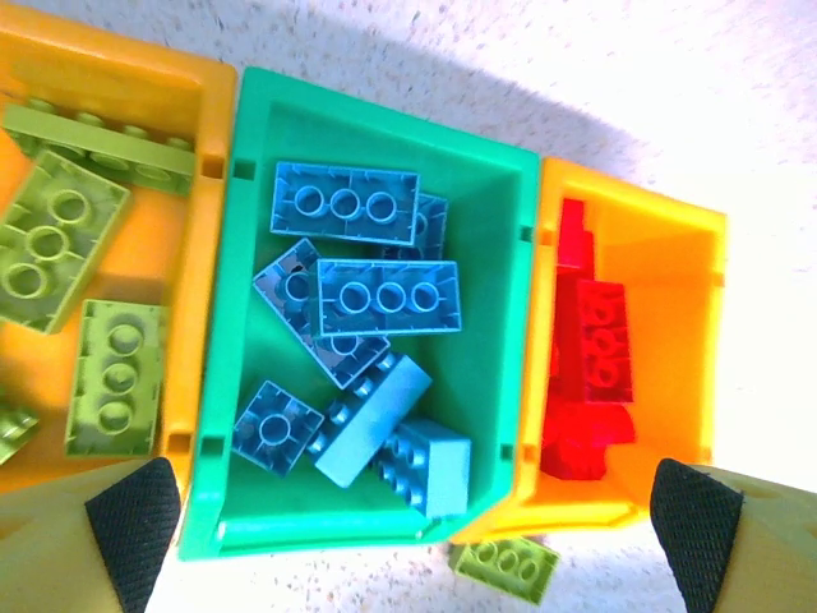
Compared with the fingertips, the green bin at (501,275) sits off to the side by 35 millimeters to the right.
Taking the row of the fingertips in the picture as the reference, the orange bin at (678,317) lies above it.
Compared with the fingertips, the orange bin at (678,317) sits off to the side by 140 millimeters to the right.
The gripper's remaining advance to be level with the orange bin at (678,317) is 167 millimeters.
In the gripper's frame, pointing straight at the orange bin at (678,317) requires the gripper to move down.
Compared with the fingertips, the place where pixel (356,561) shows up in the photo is lower.
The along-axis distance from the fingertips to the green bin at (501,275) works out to 124 millimeters.
